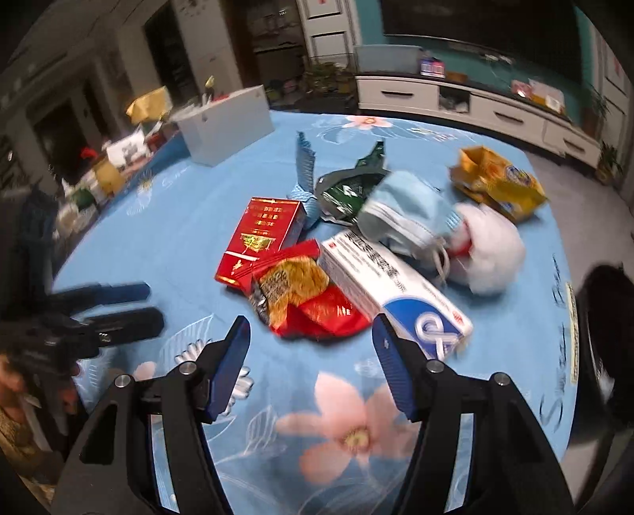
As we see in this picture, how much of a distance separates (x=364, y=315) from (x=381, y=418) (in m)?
0.078

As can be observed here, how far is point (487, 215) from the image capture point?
0.142 m

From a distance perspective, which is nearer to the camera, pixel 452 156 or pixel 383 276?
pixel 383 276

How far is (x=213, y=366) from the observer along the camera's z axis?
0.077 m

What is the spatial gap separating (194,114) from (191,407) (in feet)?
1.589

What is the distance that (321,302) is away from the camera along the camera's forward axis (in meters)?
0.178

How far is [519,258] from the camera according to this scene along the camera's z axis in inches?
5.12

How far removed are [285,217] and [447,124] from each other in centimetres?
178.6

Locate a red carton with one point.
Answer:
(262, 238)

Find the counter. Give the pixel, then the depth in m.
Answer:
(167, 222), 0.329 m

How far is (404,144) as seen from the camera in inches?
14.39

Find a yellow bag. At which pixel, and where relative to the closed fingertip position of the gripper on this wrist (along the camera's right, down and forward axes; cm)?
[499,182], offset (17.7, -10.8, 4.6)

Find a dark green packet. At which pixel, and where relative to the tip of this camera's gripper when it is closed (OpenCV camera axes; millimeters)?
[345,190], offset (26, -95, 78)

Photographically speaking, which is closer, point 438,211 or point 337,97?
point 438,211

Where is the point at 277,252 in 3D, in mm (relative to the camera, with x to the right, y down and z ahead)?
(-28, -4, 185)

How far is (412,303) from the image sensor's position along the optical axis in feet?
0.514

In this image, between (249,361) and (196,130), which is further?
(196,130)

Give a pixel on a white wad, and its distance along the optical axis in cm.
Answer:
(495, 254), 13.3 cm

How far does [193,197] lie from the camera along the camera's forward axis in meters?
0.362

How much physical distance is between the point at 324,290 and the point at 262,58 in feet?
11.260

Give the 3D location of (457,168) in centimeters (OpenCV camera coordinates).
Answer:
(16.0, -10.0, 22.7)

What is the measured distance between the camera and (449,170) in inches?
9.62

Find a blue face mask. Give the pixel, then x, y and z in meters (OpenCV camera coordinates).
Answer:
(412, 214), at (0.069, -0.030, 0.159)
